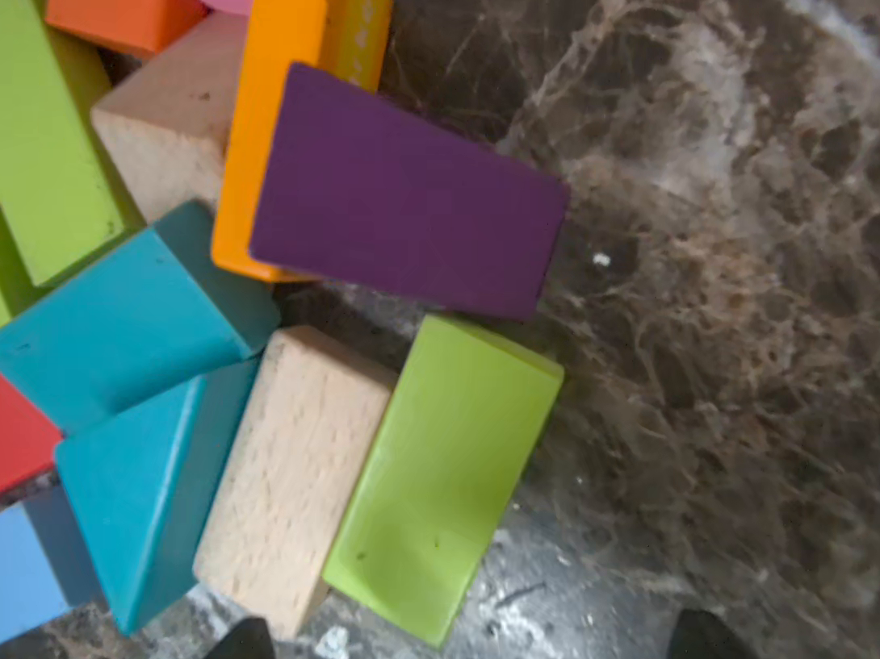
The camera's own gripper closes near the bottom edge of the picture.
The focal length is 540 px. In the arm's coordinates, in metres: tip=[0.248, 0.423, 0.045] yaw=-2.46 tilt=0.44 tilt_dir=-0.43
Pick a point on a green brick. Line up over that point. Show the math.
Green brick: pixel (440, 477)
Going straight down, the gripper lands at: (506, 558)
Offset right in the image ~ -0.012 m
Offset up in the image ~ 0.022 m
Image right, in the arm's axes = (cos(yaw), sin(yaw)) = (cos(-2.46), sin(-2.46)) = (-0.777, -0.630)
Image up, in the arm's axes = (-sin(yaw), cos(yaw)) = (0.630, -0.777)
Move = offset right * image right + offset up * image up = -0.012 * (-0.777, -0.630) + 0.022 * (0.630, -0.777) = (0.023, -0.010) m
Target = tip + move = (0.248, 0.423) + (0.023, -0.010) = (0.271, 0.413) m
Length of the move = sqrt(0.023**2 + (-0.010)**2) = 0.025 m
Already lined up (within 0.02 m)? 0.025 >= 0.02, so no
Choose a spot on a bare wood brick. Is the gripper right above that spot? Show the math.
Bare wood brick: pixel (291, 473)
Going straight down, the gripper lands at: (506, 558)
Offset right in the image ~ -0.045 m
Offset up in the image ~ 0.020 m
Image right, in the arm's axes = (cos(yaw), sin(yaw)) = (cos(-2.46), sin(-2.46)) = (-0.777, -0.630)
Image up, in the arm's axes = (-sin(yaw), cos(yaw)) = (0.630, -0.777)
Move = offset right * image right + offset up * image up = -0.045 * (-0.777, -0.630) + 0.020 * (0.630, -0.777) = (0.048, 0.013) m
Target = tip + move = (0.248, 0.423) + (0.048, 0.013) = (0.296, 0.436) m
Length of the move = sqrt(0.048**2 + 0.013**2) = 0.050 m
Lined up (within 0.02 m)? 0.050 >= 0.02, so no
